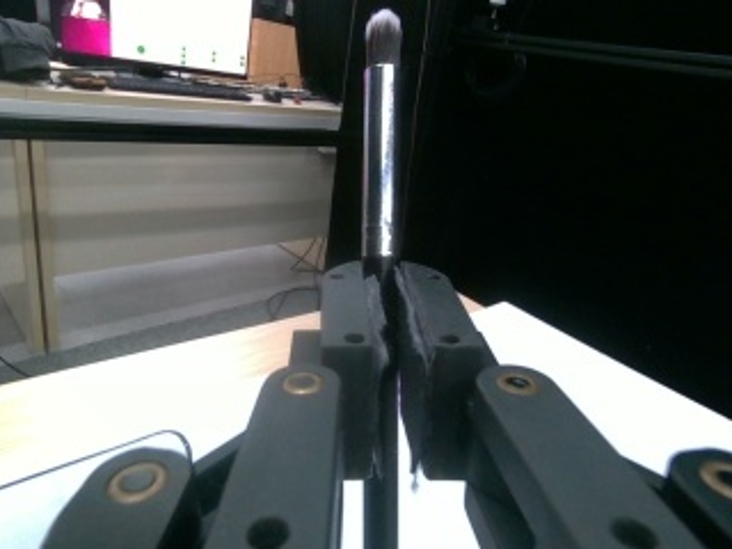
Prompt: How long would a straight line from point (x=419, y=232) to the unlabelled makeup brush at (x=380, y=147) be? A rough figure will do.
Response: 5 feet.

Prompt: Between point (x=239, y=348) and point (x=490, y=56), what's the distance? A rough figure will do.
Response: 4 feet.

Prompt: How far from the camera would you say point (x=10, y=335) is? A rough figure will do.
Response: 5 feet.

